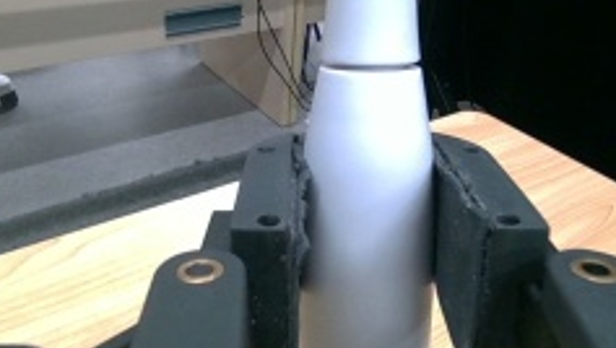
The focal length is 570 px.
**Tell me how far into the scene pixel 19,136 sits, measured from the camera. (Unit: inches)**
About 59.8 inches from the camera.

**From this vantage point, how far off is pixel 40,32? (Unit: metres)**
1.189 metres or so.

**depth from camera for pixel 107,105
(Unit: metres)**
Estimated at 1.703 metres.

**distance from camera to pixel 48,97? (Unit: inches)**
It's 67.4 inches away.

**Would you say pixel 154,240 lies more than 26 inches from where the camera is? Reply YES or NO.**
NO

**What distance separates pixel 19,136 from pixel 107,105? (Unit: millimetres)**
I get 276 millimetres.

